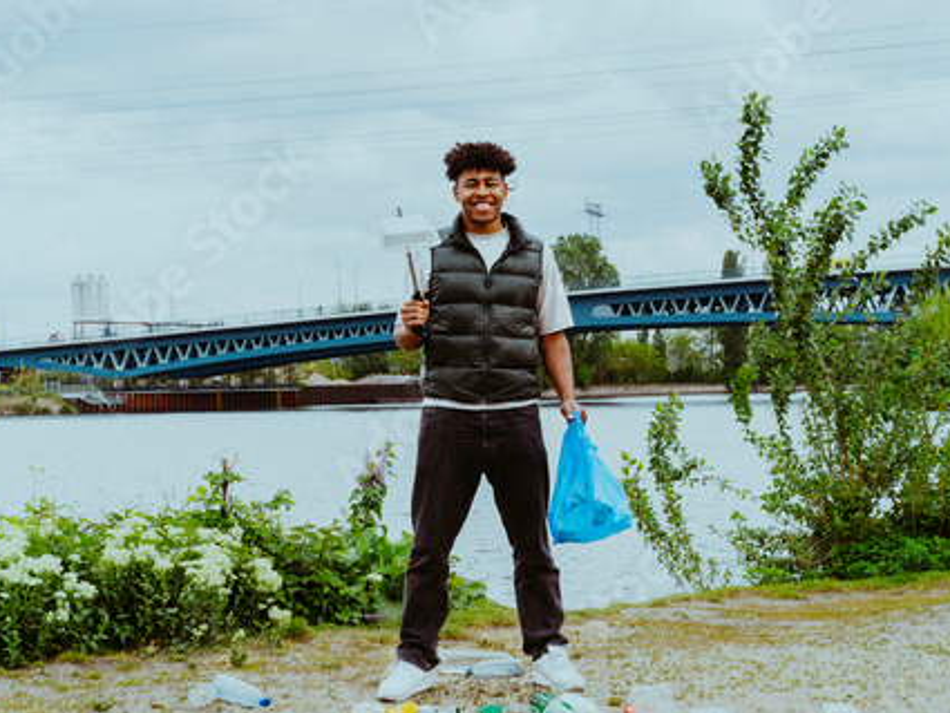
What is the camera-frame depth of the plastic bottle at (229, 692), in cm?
409.4
